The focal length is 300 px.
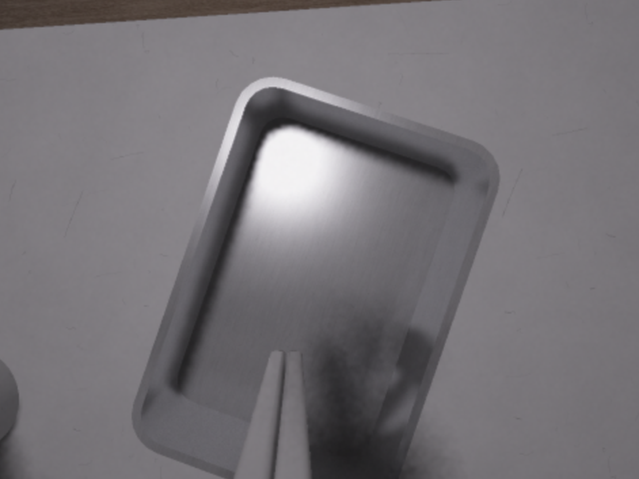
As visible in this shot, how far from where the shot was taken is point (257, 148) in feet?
0.835

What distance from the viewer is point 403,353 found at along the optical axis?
9.79 inches

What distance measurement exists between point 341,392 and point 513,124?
267mm

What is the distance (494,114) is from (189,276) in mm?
274

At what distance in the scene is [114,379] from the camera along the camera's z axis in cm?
26.0

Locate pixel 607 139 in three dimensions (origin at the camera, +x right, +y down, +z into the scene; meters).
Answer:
(0.238, -0.084, 0.256)

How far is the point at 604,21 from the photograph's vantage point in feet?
0.838

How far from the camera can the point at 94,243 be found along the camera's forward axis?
0.259 metres

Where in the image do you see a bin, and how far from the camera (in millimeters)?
(319, 277), 255 millimeters

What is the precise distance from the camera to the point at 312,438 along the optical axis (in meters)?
0.257

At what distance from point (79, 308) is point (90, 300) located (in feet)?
0.039

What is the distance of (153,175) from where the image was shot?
0.258 metres

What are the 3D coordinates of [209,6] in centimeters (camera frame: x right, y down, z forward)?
(-37.0, -78.3, 99.4)

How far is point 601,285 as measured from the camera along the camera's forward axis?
25.8cm

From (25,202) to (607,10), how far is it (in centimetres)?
52.2
